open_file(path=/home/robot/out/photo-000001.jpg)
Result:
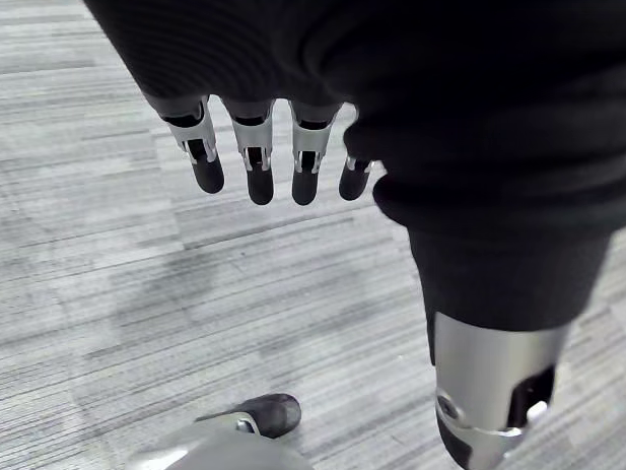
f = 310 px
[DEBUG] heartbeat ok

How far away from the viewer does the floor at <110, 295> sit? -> Its depth is about 22.2 inches.
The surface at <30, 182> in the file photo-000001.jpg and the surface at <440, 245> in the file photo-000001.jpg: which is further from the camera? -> The surface at <30, 182> in the file photo-000001.jpg.
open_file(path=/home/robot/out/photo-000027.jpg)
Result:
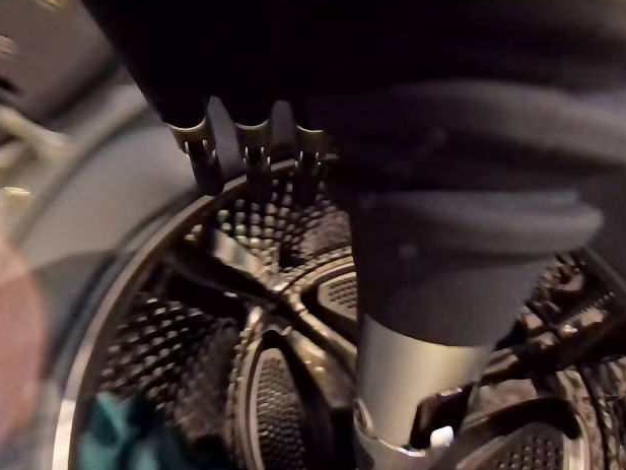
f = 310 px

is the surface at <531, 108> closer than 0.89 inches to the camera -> Nope
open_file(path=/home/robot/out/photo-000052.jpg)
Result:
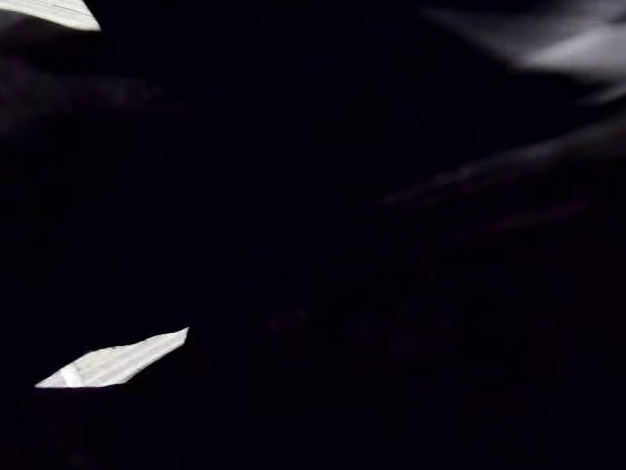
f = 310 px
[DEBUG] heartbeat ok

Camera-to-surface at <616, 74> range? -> Maybe 3.2 inches.
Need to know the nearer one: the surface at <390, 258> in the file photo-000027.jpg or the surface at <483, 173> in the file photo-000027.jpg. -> That's the surface at <483, 173> in the file photo-000027.jpg.
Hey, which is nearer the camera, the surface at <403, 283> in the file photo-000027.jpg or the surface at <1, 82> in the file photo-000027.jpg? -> The surface at <403, 283> in the file photo-000027.jpg is in front.
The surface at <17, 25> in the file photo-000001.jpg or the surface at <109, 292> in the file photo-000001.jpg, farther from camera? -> The surface at <17, 25> in the file photo-000001.jpg.
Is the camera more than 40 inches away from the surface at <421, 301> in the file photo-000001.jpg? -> Nope
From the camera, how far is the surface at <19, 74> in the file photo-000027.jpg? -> Around 5.5 inches.
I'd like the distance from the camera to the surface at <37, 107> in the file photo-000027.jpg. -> It's 5.6 inches away.
